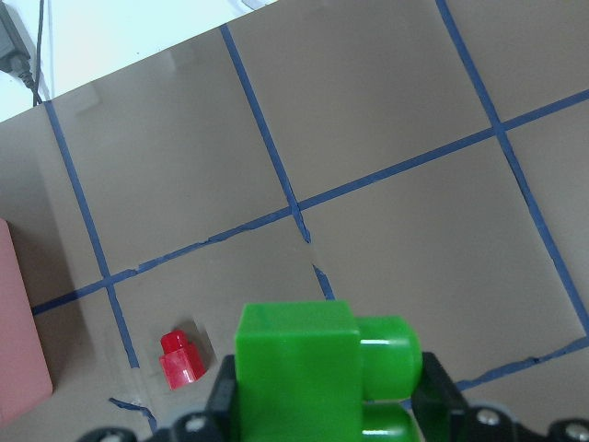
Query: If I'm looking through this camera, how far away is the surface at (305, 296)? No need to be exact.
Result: 48 cm
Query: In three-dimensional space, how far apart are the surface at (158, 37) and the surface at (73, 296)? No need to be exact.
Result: 37 cm
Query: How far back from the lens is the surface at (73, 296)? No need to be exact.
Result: 51 cm
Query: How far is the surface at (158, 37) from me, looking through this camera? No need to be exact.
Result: 60 cm
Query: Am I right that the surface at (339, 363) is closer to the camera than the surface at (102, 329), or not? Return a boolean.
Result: true
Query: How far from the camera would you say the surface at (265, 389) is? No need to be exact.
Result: 13 cm
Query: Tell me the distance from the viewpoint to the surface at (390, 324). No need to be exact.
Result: 14 cm
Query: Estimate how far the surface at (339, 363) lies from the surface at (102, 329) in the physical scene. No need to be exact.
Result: 45 cm
